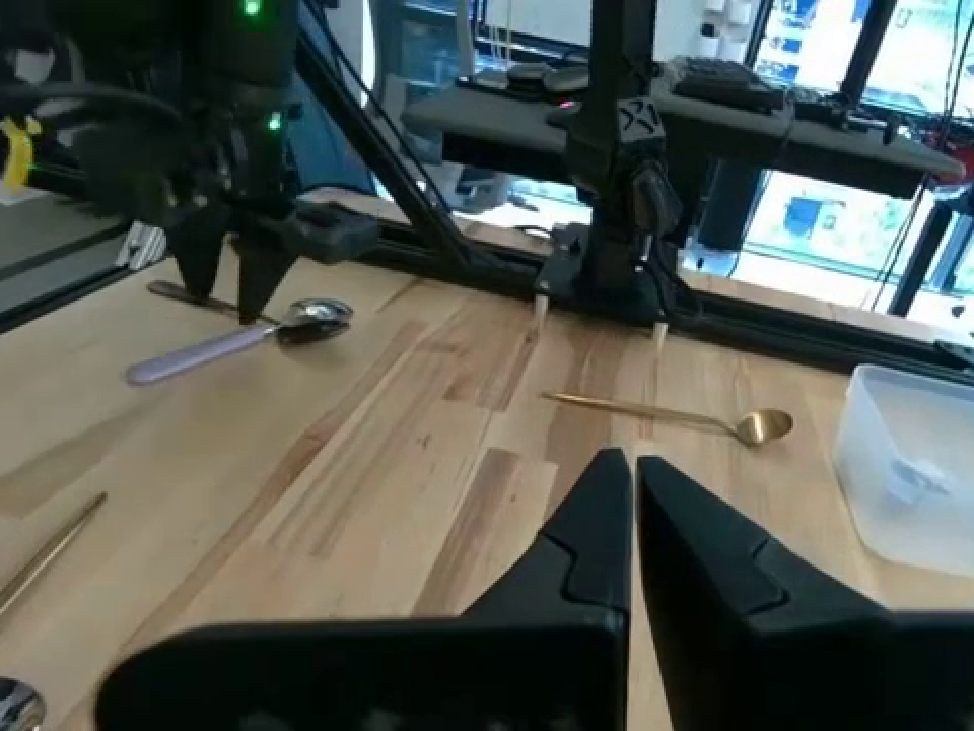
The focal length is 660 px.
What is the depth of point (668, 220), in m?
0.55
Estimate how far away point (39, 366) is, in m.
0.39
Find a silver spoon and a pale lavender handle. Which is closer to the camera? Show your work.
Silver spoon: at (317, 317), depth ~ 47.6 cm
Pale lavender handle: at (173, 364), depth ~ 41.0 cm
Depths: 41.0 < 47.6
Closer to the camera: pale lavender handle
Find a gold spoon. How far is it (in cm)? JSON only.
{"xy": [763, 425], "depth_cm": 46.0}
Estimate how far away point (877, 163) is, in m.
0.91
